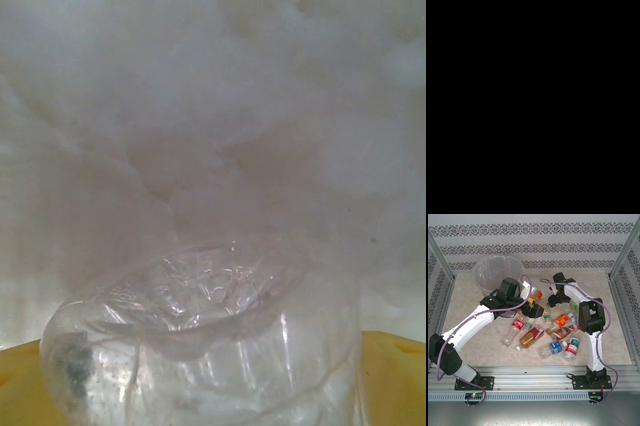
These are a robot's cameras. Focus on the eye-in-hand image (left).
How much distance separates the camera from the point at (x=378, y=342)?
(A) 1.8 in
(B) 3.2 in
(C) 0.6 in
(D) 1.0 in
B
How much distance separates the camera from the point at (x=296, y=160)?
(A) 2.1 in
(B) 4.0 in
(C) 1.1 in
B
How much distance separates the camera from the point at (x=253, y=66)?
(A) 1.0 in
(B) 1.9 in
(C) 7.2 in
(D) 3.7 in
D
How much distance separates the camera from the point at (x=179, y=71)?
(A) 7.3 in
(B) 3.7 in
B
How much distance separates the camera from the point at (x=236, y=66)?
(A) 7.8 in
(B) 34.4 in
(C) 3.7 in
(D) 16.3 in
C
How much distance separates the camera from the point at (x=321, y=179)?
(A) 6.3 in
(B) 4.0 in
B
